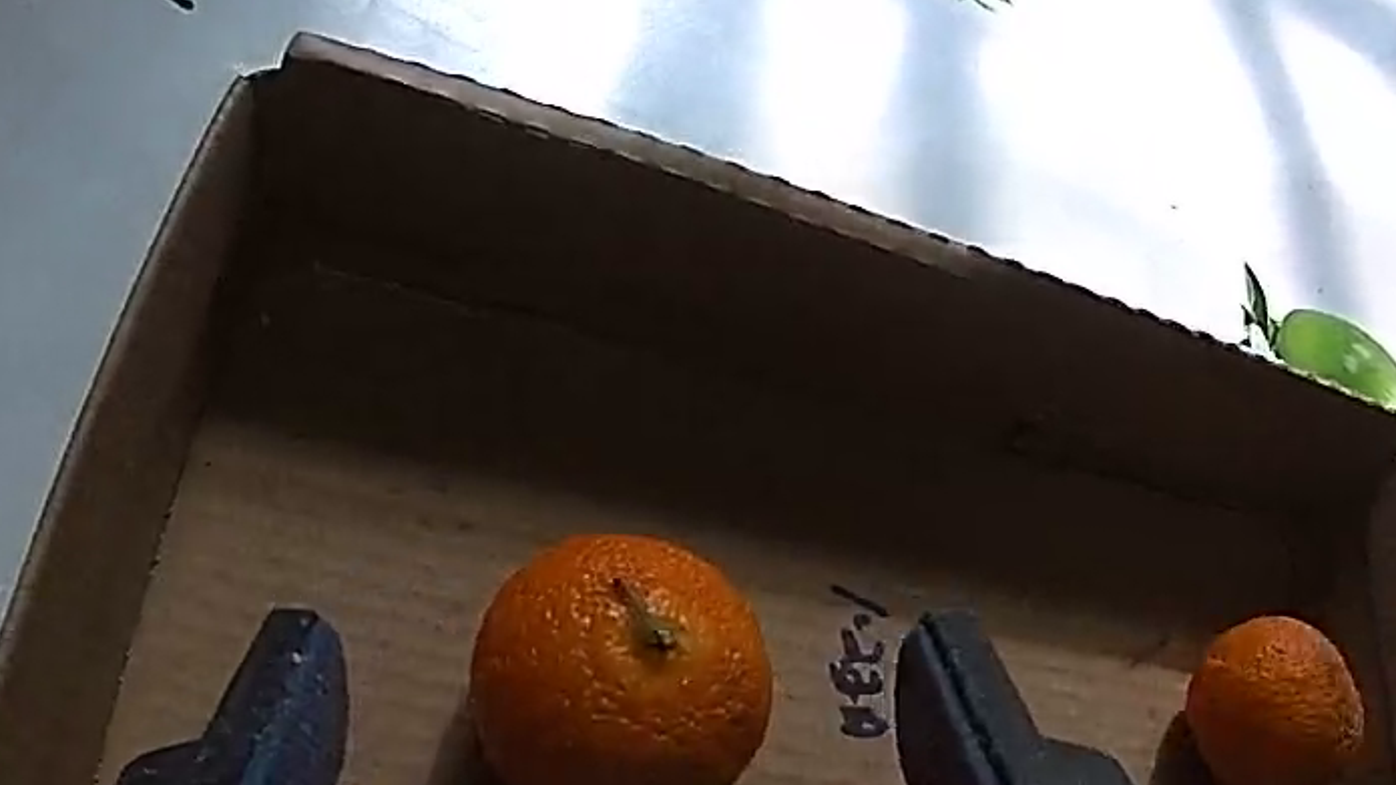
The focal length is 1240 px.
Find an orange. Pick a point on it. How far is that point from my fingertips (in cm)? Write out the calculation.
Where the fingertips would meet: pixel (621, 635), depth ≈ 13.1 cm
Orange: pixel (623, 685), depth ≈ 12.8 cm
Ahead = object depth − fingertip depth = 12.8 − 13.1 = -0.3 cm
Right of the fingertips ≈ 0.0 cm
Down from the fingertips ≈ 0.5 cm
Straight-line distance = √(ahead² + right² + down²) = √((-0.3)² + 0.0² + 0.5²) = 0.6 cm
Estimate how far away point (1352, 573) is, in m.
0.19
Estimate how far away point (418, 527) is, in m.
0.16
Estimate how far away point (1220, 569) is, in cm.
19.9
